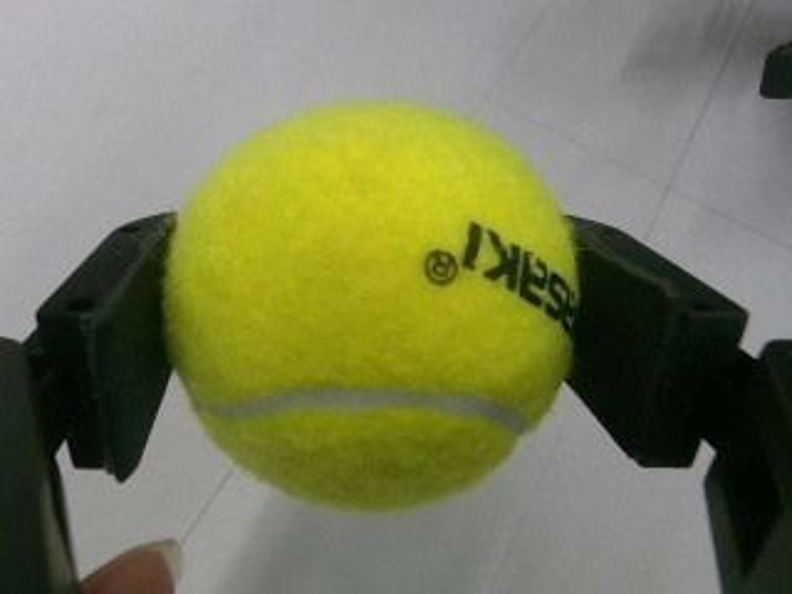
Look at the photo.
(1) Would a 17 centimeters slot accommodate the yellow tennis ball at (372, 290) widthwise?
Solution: yes
